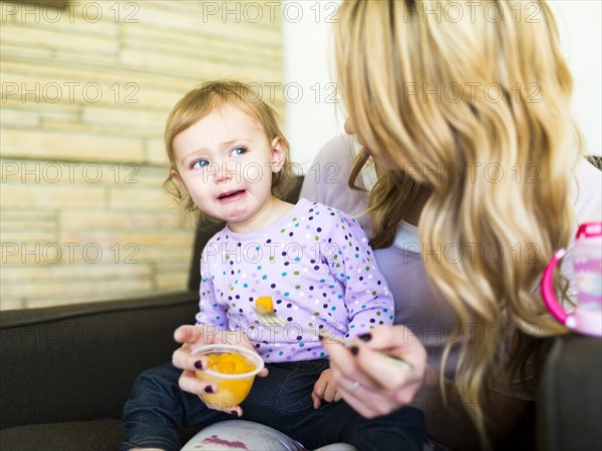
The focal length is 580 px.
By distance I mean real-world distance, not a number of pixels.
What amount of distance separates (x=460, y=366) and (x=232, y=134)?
0.54 meters

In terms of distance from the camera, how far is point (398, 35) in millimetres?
769

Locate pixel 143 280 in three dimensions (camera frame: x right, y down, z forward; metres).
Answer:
(-0.50, 0.17, 1.84)

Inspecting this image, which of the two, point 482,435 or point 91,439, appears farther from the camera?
point 91,439

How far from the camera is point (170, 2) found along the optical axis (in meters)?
1.80

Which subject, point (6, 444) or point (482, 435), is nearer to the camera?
point (482, 435)

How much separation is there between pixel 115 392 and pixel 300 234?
584 millimetres

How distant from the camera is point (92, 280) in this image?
177cm

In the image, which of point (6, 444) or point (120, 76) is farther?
point (120, 76)

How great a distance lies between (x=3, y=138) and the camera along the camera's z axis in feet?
5.16

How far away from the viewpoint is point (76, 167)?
5.53 ft

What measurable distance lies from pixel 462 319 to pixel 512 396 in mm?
231

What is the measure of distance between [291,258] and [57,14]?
1.11m

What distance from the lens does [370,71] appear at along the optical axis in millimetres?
782

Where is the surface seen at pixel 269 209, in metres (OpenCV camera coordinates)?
(-0.06, -0.03, 1.09)

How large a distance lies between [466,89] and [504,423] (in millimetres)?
524

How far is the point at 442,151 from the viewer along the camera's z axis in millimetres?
787

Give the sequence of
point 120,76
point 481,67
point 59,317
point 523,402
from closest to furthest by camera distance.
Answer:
point 481,67, point 523,402, point 59,317, point 120,76

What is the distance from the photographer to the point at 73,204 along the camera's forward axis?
67.1 inches

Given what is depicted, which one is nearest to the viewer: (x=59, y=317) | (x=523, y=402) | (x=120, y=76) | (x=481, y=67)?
(x=481, y=67)

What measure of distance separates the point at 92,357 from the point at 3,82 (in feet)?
2.70

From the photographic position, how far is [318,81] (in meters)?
1.88

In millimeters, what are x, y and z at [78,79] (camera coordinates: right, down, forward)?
(-636, -418, 1659)
